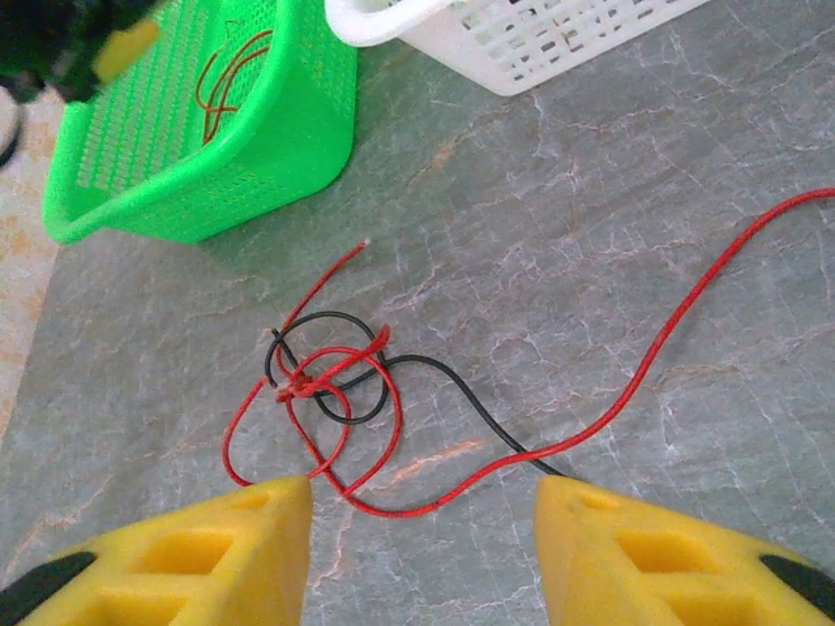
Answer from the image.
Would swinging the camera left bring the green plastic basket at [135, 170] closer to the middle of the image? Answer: yes
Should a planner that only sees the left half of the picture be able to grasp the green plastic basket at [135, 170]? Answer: yes
